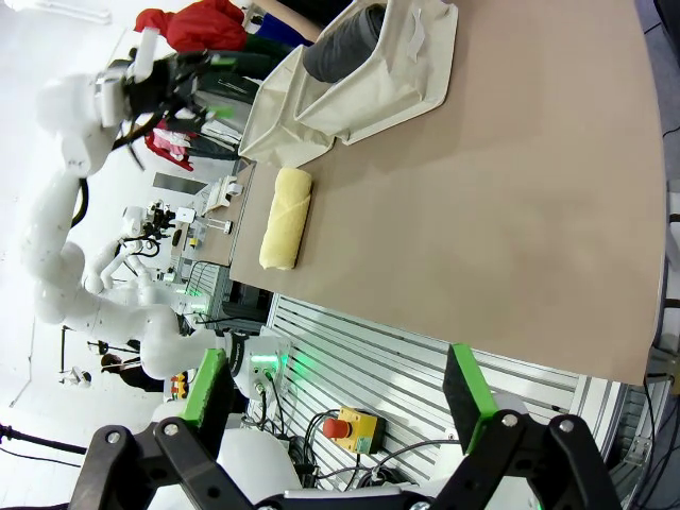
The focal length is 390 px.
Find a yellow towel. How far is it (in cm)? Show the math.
Pixel: (282, 239)
Endpoints: (276, 267), (297, 169)
Size in the image = sqrt((297 - 276)**2 + (267 - 169)**2) = 100 px
True size ~ 21.0 cm
Depth = focal length * true size / size in the image = 390 * 21.0 / 100 = 81.9 cm
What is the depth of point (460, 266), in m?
0.430
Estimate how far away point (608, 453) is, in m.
0.357
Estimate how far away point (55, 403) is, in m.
3.497
